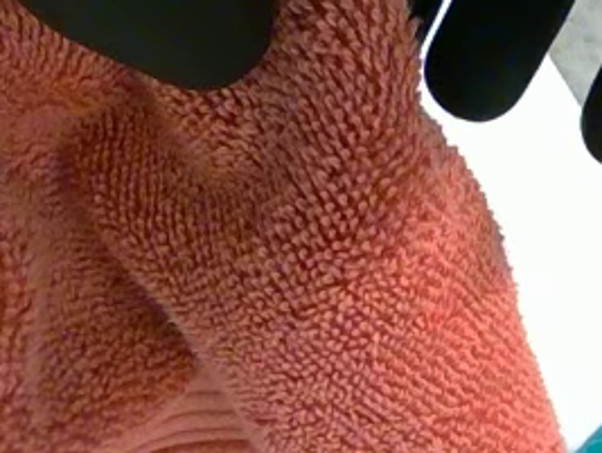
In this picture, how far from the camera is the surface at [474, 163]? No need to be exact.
0.49 m
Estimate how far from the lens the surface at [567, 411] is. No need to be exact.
0.44 m
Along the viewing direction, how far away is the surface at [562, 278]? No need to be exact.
0.50 m
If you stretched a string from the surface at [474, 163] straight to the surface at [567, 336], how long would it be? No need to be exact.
0.11 m
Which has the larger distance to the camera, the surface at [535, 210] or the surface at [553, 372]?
the surface at [535, 210]
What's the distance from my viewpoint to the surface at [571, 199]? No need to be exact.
0.57 m
